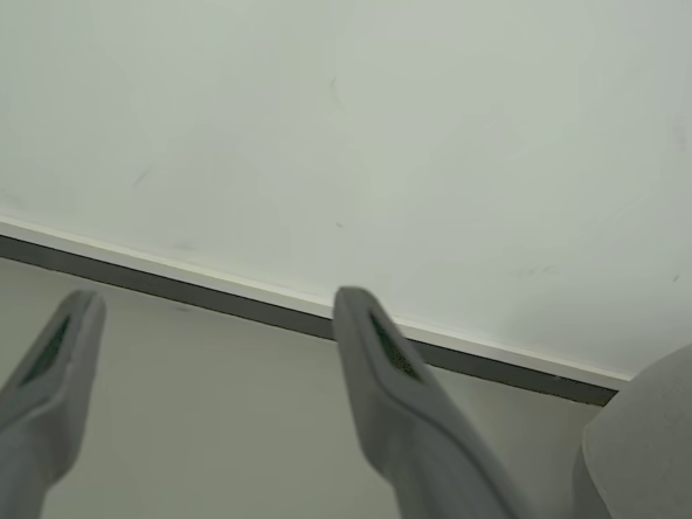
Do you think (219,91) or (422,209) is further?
(422,209)

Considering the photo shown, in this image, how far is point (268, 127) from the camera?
2.372 feet

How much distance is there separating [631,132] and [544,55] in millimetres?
159

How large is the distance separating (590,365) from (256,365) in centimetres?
54.6

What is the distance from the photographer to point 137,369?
0.712 metres

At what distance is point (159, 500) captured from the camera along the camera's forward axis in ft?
1.902

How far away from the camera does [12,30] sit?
609 mm

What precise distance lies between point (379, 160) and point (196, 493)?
0.466 m

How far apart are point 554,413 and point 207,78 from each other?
75.1 centimetres

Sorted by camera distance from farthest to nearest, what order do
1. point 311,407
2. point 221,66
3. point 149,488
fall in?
1. point 311,407
2. point 221,66
3. point 149,488

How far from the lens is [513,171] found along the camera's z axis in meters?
0.801

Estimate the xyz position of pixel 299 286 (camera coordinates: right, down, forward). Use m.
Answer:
(-0.069, 0.041, 0.870)

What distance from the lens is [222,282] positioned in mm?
835

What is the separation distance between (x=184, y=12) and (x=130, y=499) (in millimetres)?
548

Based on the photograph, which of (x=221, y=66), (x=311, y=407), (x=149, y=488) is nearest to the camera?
(x=149, y=488)

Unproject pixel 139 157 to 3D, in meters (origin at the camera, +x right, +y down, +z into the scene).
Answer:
(-0.270, -0.137, 0.720)

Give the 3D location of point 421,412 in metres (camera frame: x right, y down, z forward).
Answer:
(0.010, 0.021, 0.082)

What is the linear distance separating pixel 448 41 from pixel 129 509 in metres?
0.627

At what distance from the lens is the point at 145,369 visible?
0.718m

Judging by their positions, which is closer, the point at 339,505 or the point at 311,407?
the point at 339,505

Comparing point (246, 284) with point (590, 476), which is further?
point (246, 284)

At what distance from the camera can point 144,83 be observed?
0.669 m

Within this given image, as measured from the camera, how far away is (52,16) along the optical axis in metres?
0.610
